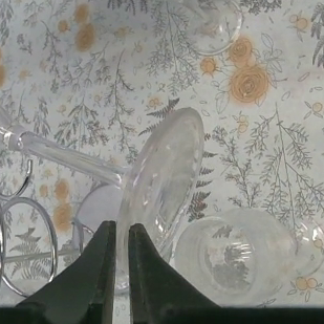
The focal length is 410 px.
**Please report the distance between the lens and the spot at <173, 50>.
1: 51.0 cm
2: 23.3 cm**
1

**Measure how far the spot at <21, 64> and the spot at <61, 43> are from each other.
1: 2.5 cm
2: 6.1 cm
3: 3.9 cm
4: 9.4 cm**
4

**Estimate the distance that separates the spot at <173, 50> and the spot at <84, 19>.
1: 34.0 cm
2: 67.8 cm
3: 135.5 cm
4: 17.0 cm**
4

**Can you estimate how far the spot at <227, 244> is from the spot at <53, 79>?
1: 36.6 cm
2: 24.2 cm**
1

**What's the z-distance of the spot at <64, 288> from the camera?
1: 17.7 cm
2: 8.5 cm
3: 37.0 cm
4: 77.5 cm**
2

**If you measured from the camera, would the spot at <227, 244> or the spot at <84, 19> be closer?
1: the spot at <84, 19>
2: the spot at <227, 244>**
2

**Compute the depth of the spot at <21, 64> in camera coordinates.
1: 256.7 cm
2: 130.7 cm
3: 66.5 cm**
3

